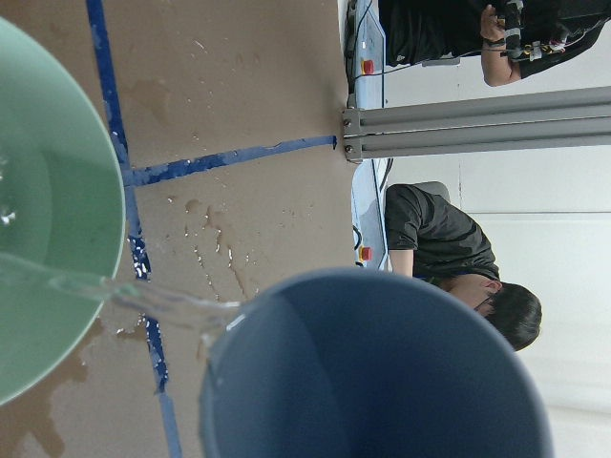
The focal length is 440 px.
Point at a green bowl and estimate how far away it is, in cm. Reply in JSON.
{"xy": [57, 191], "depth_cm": 17.8}
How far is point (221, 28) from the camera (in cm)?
32.4
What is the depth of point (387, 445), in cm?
18.0
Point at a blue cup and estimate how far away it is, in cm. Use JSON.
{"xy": [382, 383], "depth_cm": 17.8}
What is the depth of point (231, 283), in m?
0.337
